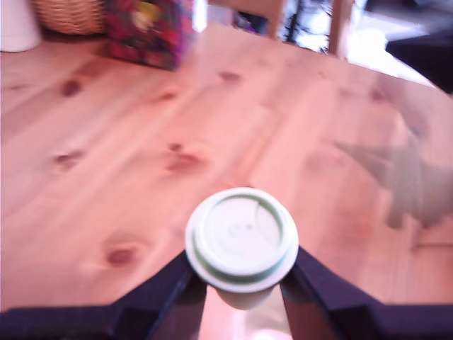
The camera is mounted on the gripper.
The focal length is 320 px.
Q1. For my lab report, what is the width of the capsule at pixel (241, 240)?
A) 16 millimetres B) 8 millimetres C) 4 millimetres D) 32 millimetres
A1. D) 32 millimetres

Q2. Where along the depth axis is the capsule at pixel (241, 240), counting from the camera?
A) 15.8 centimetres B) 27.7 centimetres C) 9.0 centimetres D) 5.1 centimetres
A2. C) 9.0 centimetres

